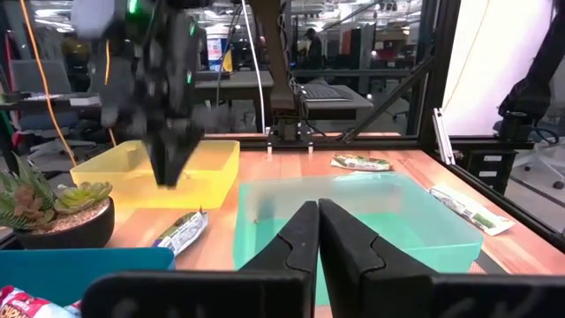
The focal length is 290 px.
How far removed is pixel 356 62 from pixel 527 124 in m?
2.756

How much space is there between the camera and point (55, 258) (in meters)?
0.274

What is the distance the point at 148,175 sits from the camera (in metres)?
0.451

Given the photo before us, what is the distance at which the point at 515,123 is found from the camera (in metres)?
0.752

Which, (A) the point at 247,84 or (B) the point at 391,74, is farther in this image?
(B) the point at 391,74

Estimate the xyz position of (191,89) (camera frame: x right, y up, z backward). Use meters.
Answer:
(-0.115, 0.089, -0.349)

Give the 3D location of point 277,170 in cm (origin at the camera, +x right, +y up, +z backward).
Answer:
(-1.7, -1.8, -64.9)

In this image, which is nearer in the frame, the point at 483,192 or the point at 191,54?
the point at 191,54

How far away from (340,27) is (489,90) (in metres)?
2.718

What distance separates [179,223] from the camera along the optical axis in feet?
1.272

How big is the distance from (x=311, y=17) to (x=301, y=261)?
3.457 meters

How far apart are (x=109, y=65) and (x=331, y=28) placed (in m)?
3.251

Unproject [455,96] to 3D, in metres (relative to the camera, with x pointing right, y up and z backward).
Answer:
(0.470, 0.180, -0.780)

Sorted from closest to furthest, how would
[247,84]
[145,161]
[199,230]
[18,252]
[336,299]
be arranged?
[336,299] < [18,252] < [199,230] < [145,161] < [247,84]

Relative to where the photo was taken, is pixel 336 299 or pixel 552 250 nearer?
pixel 336 299

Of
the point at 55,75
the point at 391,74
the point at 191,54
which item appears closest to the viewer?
the point at 191,54

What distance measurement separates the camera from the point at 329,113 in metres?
1.065

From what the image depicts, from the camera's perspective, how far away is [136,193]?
47.1cm

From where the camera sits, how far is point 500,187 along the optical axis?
2.597 ft

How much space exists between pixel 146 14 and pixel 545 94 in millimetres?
886

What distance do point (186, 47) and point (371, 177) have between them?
0.316m

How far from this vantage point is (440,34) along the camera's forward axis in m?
0.670

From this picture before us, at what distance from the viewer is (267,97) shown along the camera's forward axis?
3.305 feet
